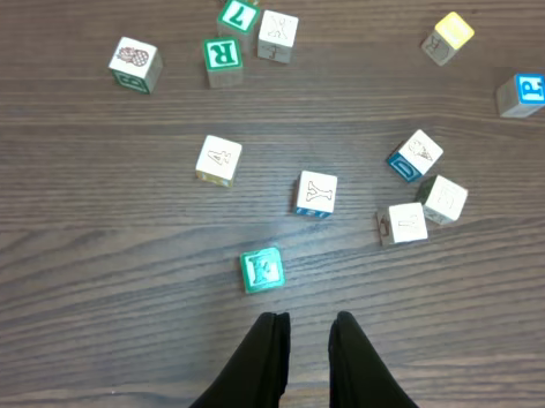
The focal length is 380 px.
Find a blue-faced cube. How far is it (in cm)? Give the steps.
Pixel: (523, 91)
Opposite edges: (523, 74), (523, 116)
Span in pixels = 116 - 74 = 42 px
Actual span ≈ 4.0 cm
Distance = focal length · actual span / span in pixels = 380 · 4.0 / 42 = 36.2 cm
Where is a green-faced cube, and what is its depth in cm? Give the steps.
Pixel: (136, 63)
Opposite edges: (127, 86), (145, 44)
Span in pixels = √((145 - 127)² + (86 - 44)²) = 46 px
Actual span ≈ 3.9 cm
Distance = focal length · actual span / span in pixels = 380 · 3.9 / 46 = 32.2 cm
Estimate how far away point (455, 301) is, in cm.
32.9
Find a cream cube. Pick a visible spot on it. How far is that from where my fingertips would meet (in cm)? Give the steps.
Where the fingertips would meet: at (293, 333), depth ≈ 9.5 cm
Cream cube: at (218, 160), depth ≈ 29.7 cm
Ahead = object depth - fingertip depth = 29.7 - 9.5 = 20.2 cm
Right of the fingertips ≈ -6.1 cm
Down from the fingertips ≈ -6.6 cm
Straight-line distance = √(ahead² + right² + down²) = √(20.2² + (-6.1)² + (-6.6)²) = 22.1 cm
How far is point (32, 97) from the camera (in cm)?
31.8
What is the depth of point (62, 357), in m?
0.282
